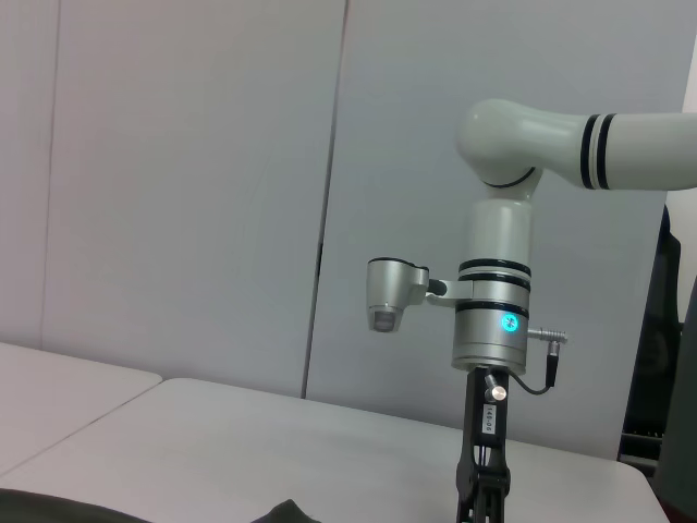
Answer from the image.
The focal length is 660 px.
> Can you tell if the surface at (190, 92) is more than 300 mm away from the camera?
yes
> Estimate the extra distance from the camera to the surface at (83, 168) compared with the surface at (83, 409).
I'd say 140 mm.
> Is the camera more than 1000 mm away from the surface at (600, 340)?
no
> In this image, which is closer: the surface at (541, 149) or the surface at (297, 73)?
It's the surface at (541, 149).
